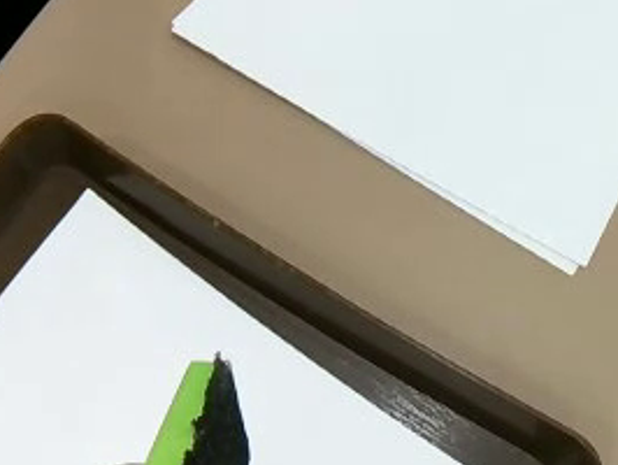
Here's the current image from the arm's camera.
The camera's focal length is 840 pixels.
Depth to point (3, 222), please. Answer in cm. 49 cm.
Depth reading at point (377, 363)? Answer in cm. About 46 cm.
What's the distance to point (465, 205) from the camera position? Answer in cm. 49 cm.
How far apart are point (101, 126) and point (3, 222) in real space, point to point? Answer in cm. 9 cm or so.
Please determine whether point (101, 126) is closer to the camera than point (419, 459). Nope.
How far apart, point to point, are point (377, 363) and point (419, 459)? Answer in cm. Looks like 6 cm.
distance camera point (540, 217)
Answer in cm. I'd estimate 48 cm.
